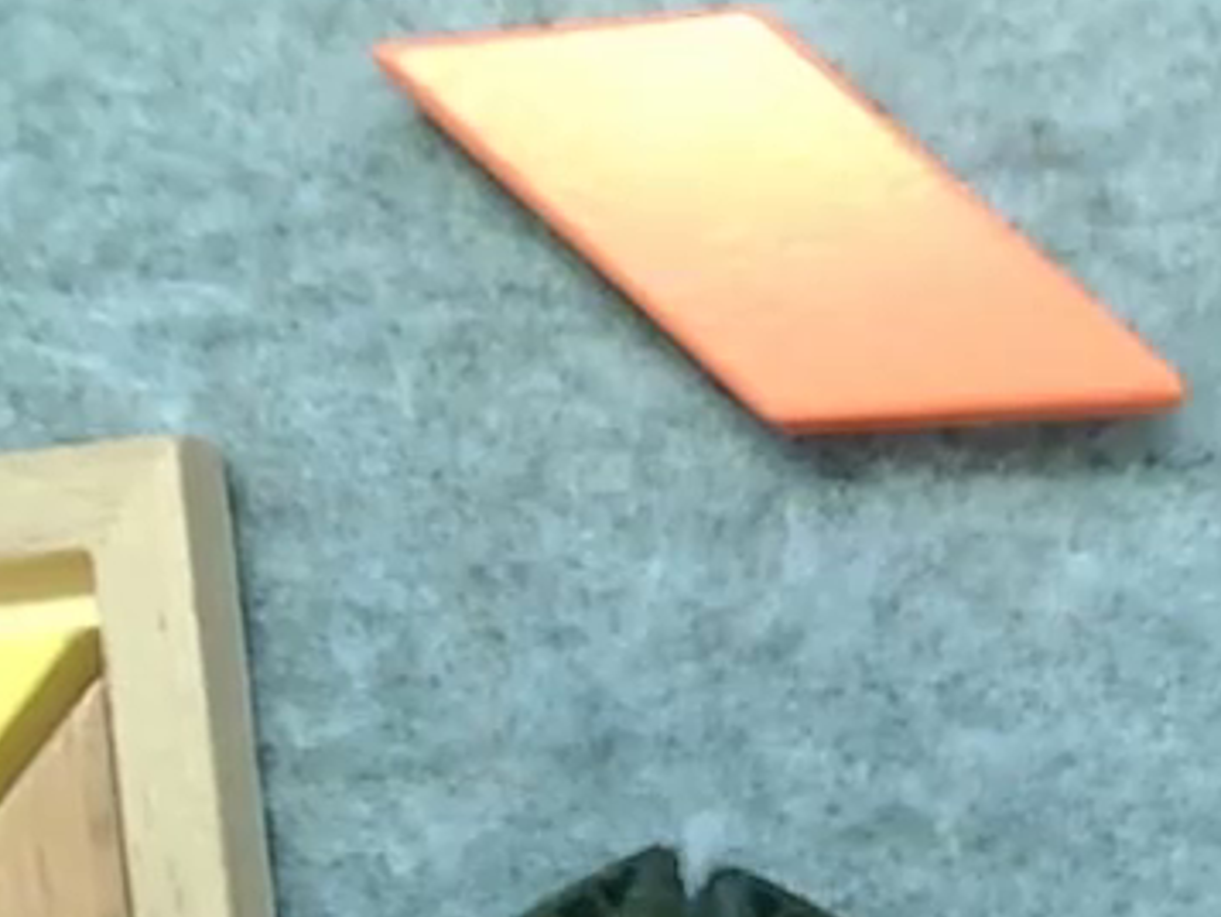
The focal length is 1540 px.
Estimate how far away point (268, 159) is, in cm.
14.5
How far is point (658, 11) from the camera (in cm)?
14.0
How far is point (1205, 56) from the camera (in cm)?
13.6
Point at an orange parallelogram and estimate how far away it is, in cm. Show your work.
Location: (778, 213)
Edges: (675, 341), (877, 109)
Apparent size = sqrt((877 - 675)**2 + (341 - 109)**2) = 308 px
Real size ~ 2.6 cm
Depth = focal length * real size / apparent size = 1540 * 2.6 / 308 = 13.0 cm
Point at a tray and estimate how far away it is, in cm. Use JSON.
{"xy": [193, 706], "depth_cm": 13.8}
